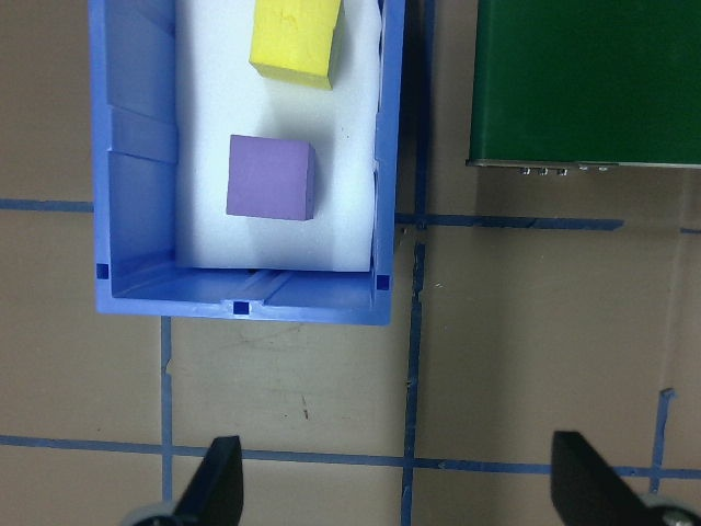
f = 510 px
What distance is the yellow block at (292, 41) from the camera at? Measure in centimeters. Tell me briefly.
The z-distance from the camera to the yellow block at (292, 41) is 37cm.
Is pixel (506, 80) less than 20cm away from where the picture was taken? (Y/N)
N
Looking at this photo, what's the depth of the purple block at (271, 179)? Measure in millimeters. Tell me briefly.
The purple block at (271, 179) has a depth from the camera of 377mm.
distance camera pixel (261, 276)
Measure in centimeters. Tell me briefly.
Pixel (261, 276) is at a depth of 43cm.
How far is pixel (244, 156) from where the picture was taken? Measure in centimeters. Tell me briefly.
The estimated depth of pixel (244, 156) from the camera is 38cm.
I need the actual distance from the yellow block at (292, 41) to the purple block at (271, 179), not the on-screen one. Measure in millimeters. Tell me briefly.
The estimated distance from the purple block at (271, 179) to the yellow block at (292, 41) is 100mm.
